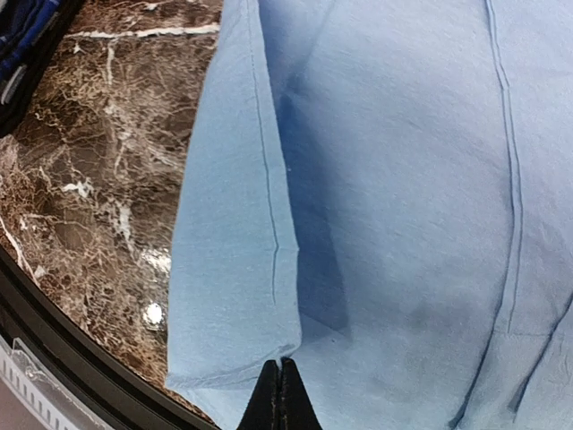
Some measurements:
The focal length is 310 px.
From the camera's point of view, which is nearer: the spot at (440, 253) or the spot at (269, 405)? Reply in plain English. Comparing how far the spot at (440, 253) and the spot at (269, 405) are from the camera, the nearer is the spot at (269, 405).
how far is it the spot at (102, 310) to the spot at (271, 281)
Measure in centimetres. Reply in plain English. The Euclidean distance from the spot at (102, 310) to the spot at (271, 281) measures 11.3 centimetres.
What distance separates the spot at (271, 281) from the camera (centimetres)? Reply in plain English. The camera's distance to the spot at (271, 281) comes out to 13.2 centimetres.
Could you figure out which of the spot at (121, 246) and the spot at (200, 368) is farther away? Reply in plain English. Ranking the spot at (121, 246) and the spot at (200, 368) by depth, the farther comes out as the spot at (121, 246).
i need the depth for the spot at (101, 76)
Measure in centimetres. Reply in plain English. The spot at (101, 76) has a depth from the camera of 17.2 centimetres.
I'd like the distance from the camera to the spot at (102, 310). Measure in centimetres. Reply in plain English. From where the picture was taken, the spot at (102, 310) is about 16.1 centimetres away.
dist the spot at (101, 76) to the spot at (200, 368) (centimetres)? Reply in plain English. The estimated distance from the spot at (200, 368) to the spot at (101, 76) is 19.3 centimetres.
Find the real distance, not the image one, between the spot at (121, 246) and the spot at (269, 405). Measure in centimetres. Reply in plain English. distance from the spot at (121, 246) to the spot at (269, 405) is roughly 13.2 centimetres
